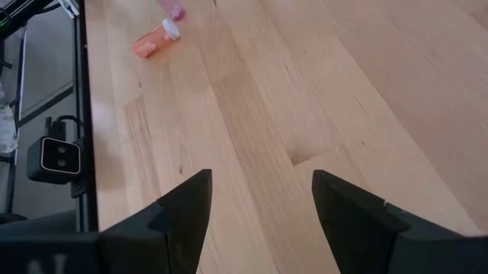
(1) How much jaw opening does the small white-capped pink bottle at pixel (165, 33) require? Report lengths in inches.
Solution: about 0.9 in
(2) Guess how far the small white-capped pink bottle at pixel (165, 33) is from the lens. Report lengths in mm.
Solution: about 331 mm
